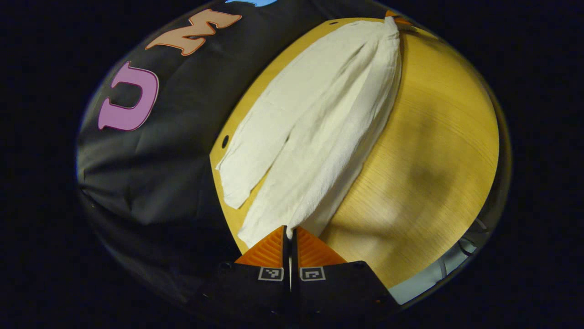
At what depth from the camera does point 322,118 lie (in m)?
0.201

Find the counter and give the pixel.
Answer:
(433,151)

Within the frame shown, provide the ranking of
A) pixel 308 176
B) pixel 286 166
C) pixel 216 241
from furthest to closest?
pixel 216 241 → pixel 286 166 → pixel 308 176

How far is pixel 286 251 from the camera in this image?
0.301 ft

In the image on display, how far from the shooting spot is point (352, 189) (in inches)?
5.99

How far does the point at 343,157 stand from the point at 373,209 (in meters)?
0.072

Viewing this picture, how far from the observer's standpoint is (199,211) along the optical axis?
62.2cm

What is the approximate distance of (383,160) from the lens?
13.6cm

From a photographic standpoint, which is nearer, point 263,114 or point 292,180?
point 292,180

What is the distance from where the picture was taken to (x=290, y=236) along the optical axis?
0.118 m

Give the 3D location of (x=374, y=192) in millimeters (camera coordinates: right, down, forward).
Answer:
(88, 30, 135)

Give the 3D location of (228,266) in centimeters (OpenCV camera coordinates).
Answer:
(-3.7, 6.6, 6.1)

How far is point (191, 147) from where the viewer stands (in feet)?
1.685

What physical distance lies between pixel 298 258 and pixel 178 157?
2.091ft

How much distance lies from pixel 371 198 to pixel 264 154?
0.223 metres

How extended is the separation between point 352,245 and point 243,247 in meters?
0.239

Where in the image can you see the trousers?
(315, 123)

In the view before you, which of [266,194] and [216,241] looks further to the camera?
[216,241]

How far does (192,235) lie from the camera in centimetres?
55.5
